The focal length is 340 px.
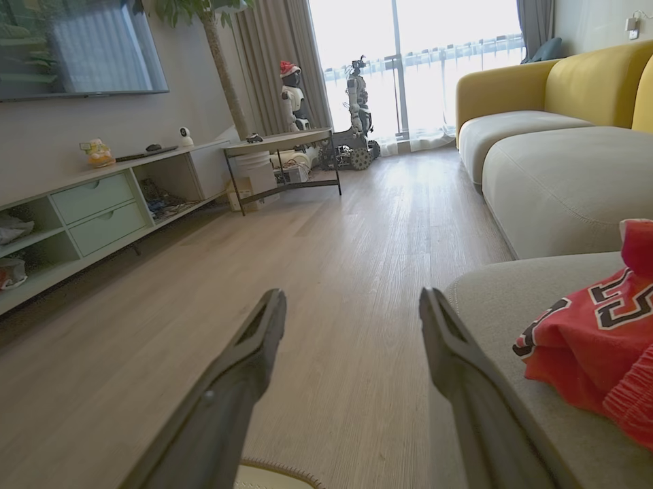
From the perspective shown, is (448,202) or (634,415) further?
(448,202)

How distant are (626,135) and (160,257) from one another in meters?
2.179

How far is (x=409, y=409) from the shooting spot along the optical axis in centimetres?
68.5

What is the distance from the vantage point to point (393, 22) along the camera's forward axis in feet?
11.126

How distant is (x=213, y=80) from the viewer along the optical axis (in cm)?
304.0

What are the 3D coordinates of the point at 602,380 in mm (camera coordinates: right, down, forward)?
(176, 87, 201)

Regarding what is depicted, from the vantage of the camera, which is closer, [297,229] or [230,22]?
[297,229]

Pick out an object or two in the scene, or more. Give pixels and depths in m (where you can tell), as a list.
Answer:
- window (376, 34)
- low cabinet (85, 210): 1.590 m

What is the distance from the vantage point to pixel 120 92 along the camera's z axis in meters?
2.131

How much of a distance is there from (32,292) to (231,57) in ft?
9.085

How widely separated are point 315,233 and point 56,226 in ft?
3.740

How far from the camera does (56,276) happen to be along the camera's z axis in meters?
1.466

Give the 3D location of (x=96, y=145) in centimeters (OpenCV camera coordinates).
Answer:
(-125.6, -54.6, 191.4)

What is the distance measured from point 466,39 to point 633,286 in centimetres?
387.6

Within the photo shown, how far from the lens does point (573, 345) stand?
0.711 feet

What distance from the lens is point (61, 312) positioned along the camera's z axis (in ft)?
5.019

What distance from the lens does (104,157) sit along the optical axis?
6.333ft
